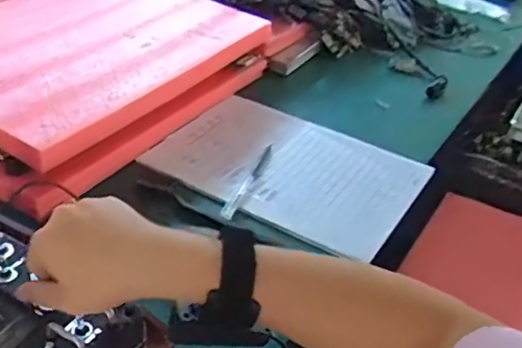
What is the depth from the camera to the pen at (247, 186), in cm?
68.4
